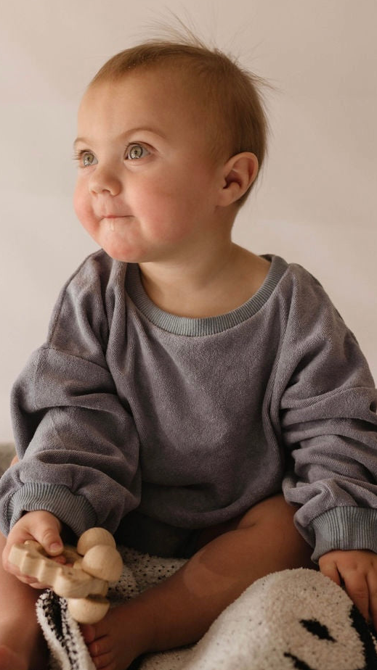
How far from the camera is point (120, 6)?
1.95 meters

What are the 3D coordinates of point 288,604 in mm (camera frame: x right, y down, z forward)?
(88, 238, 990)

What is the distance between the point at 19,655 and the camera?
3.23ft

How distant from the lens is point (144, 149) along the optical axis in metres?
1.12

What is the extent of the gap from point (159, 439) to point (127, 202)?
0.88ft

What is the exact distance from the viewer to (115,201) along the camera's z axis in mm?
1127

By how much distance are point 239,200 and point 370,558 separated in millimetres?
400

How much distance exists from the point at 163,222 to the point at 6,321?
0.90m

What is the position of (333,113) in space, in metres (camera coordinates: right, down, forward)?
(0.25, -0.38, 1.99)

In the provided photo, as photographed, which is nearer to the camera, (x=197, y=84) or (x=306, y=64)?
(x=197, y=84)

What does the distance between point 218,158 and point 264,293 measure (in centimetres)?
16

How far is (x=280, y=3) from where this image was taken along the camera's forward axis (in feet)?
6.45

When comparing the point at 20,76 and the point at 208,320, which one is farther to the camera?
the point at 20,76

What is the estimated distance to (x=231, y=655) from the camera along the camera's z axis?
0.90 metres

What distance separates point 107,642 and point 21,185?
1.17 m

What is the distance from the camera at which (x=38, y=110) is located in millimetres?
2007

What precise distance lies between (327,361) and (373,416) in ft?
0.25

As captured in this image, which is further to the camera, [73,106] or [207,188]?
[73,106]

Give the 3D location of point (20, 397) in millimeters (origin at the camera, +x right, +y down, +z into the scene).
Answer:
(-183, 68, 1226)

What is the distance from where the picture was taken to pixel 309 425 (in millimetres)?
1211

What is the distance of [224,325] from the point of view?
121 centimetres
